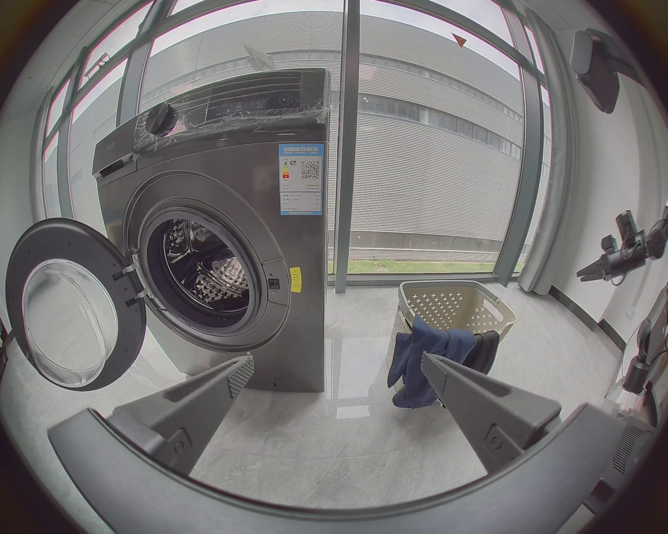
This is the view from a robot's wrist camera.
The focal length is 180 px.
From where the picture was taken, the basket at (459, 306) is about 650 mm away.
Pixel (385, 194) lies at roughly 1037 mm from the camera.
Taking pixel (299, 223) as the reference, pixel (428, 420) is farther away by 161 mm.
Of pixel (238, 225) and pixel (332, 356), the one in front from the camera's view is pixel (238, 225).
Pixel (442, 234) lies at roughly 1183 mm from the camera.
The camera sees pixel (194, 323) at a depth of 400 mm.
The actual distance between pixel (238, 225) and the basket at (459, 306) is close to 816 mm.
